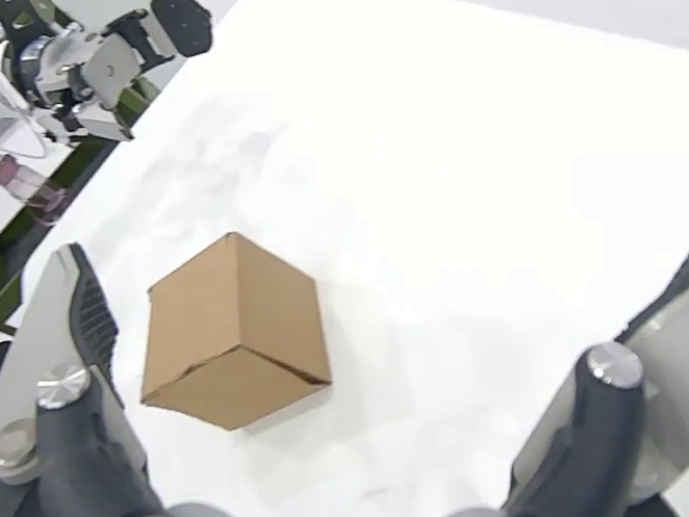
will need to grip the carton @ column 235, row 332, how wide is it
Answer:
11.0cm
